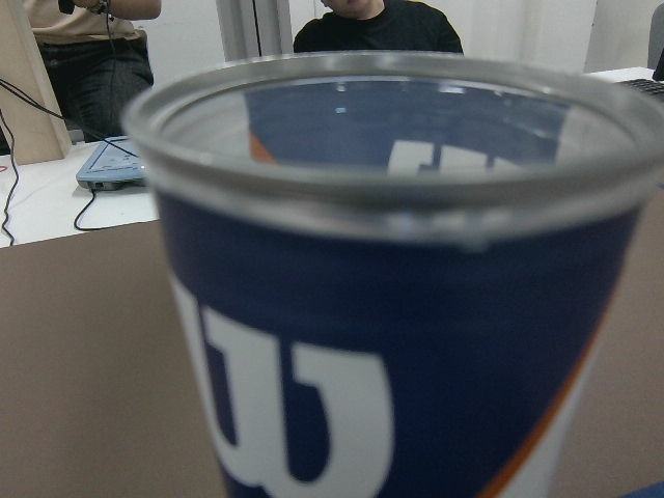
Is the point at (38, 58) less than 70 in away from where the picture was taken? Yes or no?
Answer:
yes
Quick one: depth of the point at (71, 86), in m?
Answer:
~1.275 m
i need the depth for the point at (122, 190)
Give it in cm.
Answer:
~85.7 cm
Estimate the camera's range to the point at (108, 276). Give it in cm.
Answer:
~42.8 cm
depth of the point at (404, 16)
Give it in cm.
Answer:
~142.9 cm
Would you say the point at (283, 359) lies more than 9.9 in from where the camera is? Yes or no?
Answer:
no
